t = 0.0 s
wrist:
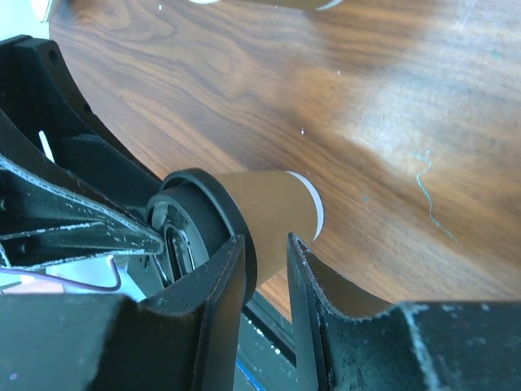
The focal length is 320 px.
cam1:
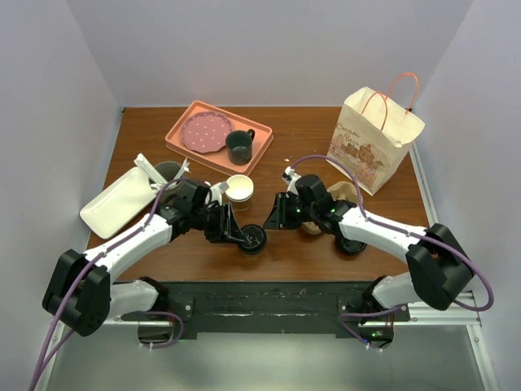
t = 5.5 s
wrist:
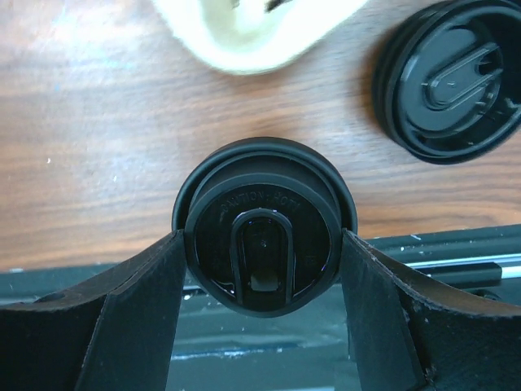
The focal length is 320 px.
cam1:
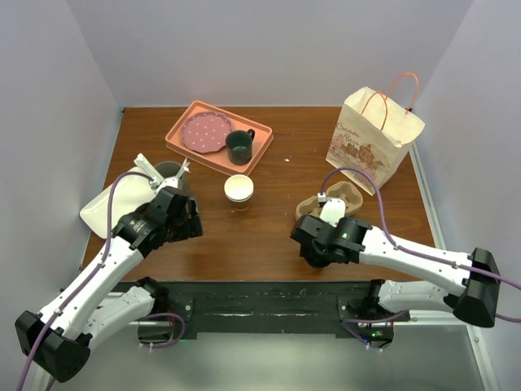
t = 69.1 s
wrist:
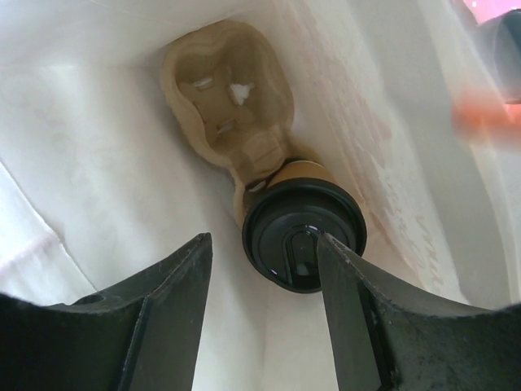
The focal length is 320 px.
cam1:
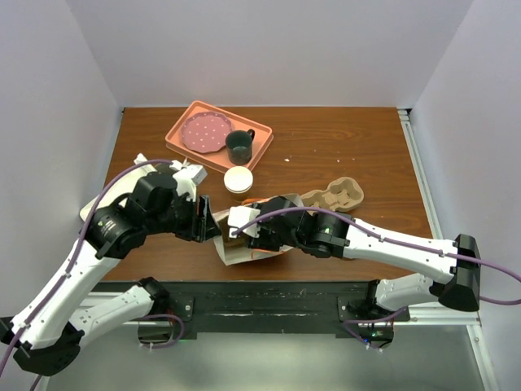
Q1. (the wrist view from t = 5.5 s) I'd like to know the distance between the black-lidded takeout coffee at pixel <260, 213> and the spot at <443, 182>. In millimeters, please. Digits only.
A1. 179

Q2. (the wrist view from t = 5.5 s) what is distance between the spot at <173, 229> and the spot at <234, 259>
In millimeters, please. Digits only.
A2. 35

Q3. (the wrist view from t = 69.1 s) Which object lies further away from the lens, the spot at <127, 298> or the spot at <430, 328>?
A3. spot at <127, 298>

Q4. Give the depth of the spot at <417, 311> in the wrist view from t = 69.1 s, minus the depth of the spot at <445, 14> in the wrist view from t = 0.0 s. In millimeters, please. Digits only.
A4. -104

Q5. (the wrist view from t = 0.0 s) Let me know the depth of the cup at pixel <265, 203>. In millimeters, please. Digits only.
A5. 184

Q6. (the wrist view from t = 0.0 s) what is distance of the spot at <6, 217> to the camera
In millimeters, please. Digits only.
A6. 159

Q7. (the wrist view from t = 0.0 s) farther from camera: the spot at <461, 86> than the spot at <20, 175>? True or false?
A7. true

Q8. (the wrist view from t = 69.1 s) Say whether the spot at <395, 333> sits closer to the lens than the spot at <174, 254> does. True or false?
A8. true

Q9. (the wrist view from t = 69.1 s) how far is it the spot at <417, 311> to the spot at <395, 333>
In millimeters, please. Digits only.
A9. 9

